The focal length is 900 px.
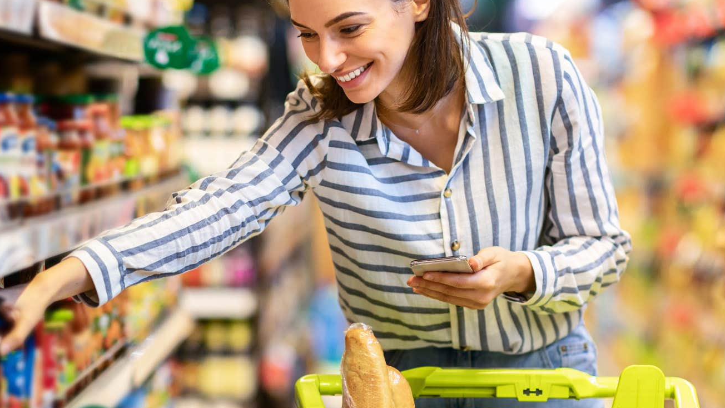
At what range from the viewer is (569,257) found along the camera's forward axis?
146cm

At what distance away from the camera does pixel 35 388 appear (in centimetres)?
177

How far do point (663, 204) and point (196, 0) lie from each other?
314 cm

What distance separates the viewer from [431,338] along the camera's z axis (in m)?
1.61

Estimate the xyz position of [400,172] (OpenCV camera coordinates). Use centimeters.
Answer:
(6, -5, 154)

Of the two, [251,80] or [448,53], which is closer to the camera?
[448,53]

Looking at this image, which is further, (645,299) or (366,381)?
(645,299)

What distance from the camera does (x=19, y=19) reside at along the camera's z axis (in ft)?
5.05

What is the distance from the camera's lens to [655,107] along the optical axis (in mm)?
5943

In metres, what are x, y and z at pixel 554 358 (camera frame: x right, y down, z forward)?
(0.35, 0.28, 1.66)

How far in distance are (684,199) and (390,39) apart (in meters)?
4.05

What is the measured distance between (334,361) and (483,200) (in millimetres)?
4895

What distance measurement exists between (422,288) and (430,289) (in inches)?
0.5

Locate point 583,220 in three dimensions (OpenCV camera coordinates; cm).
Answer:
(37, 3, 156)

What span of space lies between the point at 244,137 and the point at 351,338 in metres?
3.30

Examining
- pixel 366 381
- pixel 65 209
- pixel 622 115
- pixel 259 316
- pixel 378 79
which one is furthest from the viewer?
pixel 622 115

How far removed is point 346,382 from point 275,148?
51cm

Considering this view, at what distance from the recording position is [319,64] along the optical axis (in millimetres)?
1375

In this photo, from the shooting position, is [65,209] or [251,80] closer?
[65,209]

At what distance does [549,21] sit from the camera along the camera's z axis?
435 inches

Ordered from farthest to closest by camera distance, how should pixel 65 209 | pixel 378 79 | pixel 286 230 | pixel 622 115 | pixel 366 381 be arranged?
1. pixel 622 115
2. pixel 286 230
3. pixel 65 209
4. pixel 378 79
5. pixel 366 381

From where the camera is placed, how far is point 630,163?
657 centimetres

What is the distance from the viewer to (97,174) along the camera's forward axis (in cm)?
216
